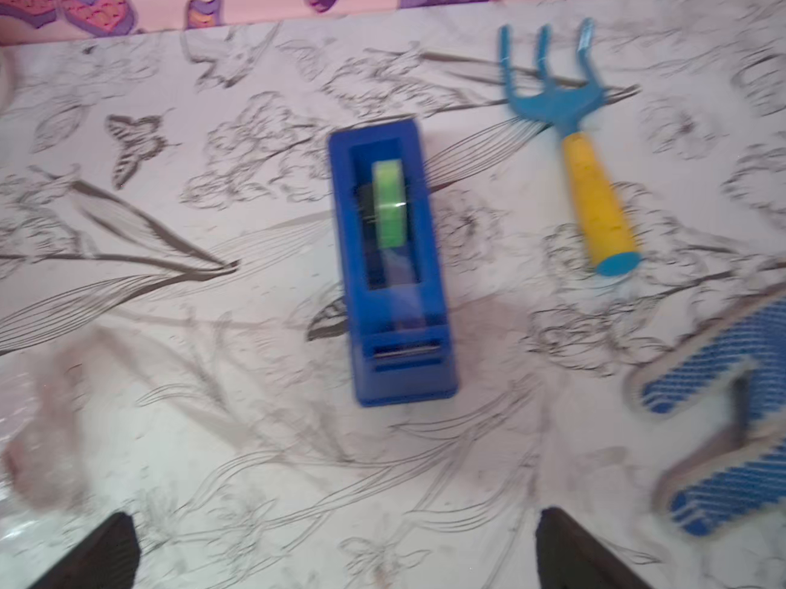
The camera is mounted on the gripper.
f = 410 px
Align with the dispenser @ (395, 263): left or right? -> right
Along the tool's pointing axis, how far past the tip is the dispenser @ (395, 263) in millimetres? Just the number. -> 155
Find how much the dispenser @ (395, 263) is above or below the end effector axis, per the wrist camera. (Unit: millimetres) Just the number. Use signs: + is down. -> -4
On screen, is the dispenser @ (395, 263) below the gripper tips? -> no
